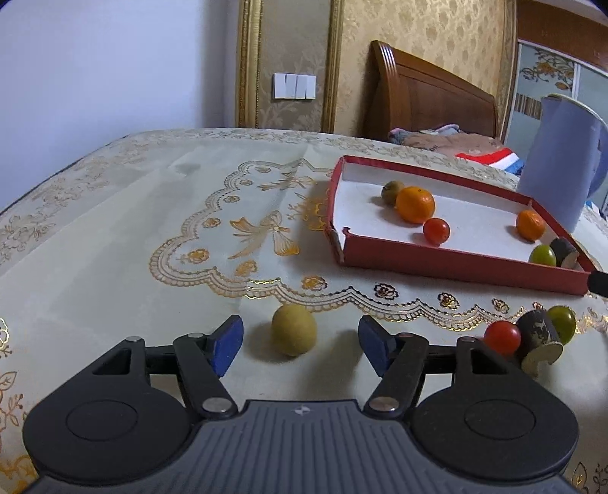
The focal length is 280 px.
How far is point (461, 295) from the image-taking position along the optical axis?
208 mm

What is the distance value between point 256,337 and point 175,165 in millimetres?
350

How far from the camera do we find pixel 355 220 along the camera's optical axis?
0.291 metres

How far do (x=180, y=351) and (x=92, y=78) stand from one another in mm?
832

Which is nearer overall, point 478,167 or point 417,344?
point 417,344

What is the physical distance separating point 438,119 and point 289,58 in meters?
1.017

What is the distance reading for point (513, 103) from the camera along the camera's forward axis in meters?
2.487

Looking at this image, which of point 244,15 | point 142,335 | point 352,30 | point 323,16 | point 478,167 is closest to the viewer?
point 142,335

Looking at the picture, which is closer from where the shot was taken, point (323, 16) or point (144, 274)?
point (144, 274)

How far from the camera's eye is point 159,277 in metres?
0.202

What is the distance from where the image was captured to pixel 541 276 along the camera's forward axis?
0.655 ft

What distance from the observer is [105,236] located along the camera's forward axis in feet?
0.782

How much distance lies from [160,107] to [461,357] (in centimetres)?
95.5

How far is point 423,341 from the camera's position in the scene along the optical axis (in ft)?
0.305

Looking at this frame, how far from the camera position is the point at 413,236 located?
0.273 metres

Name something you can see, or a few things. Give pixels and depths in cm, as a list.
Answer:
- yellow fruit (293, 328): 15.1 cm
- tray (452, 263): 20.6 cm

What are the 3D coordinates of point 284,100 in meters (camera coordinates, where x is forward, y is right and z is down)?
(0.895, -0.059, -0.534)

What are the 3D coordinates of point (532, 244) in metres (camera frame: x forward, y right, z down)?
(0.285, 0.308, -0.010)
